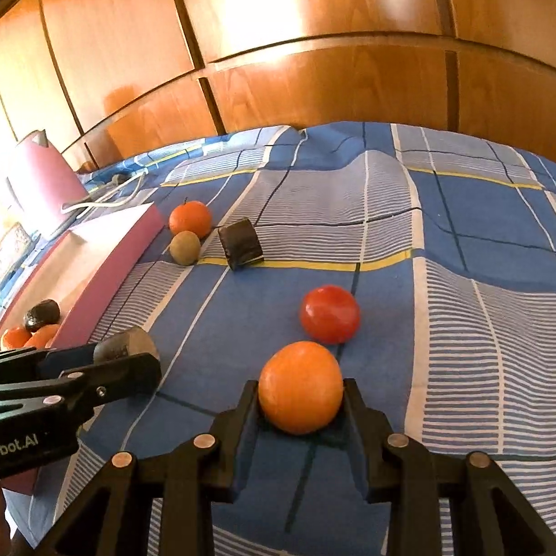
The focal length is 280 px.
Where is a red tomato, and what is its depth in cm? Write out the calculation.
Location: (329, 310)
Edge pixels: (299, 314), (359, 314)
Span in pixels = 359 - 299 = 60 px
Physical span ≈ 2.9 cm
Depth = focal length * physical span / span in pixels = 280 * 2.9 / 60 = 13.5 cm
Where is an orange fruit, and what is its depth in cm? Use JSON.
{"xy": [299, 384], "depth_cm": 9.7}
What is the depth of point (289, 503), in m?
0.092
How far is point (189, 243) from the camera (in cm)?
20.1
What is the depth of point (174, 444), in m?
0.114
